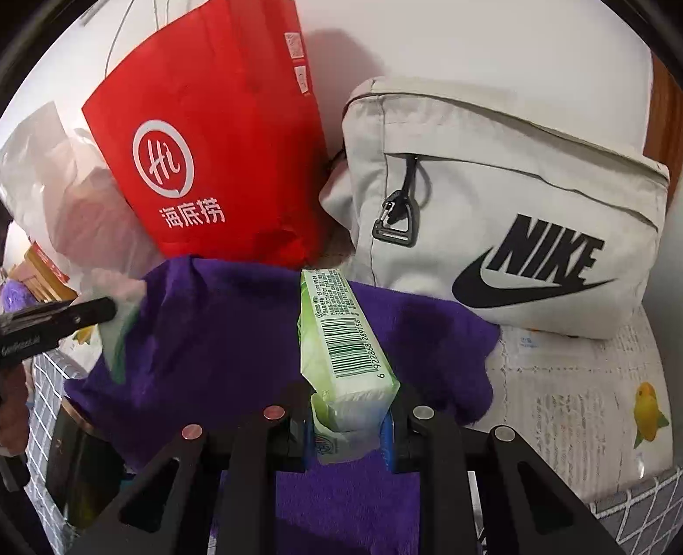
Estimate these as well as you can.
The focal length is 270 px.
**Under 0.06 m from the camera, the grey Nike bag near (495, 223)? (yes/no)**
No.

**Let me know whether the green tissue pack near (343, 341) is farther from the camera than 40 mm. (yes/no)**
Yes.

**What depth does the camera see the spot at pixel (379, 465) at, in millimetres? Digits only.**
141

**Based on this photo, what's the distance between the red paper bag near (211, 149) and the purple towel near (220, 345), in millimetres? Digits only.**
171

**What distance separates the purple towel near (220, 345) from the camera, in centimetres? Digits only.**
22.6

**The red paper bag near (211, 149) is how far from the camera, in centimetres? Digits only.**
17.7

